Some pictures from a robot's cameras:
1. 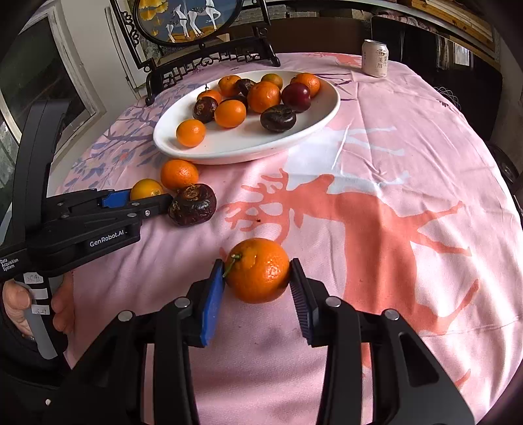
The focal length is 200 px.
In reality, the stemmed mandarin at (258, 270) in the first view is 4 centimeters wide.
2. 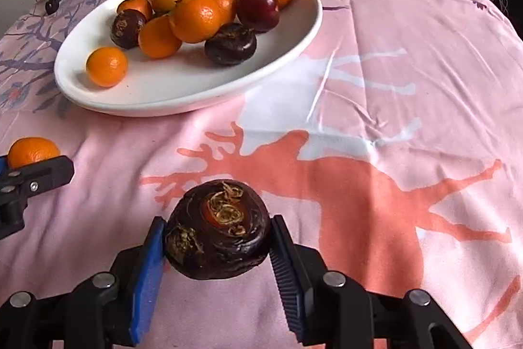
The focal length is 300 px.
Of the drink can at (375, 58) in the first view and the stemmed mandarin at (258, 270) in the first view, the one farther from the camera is the drink can.
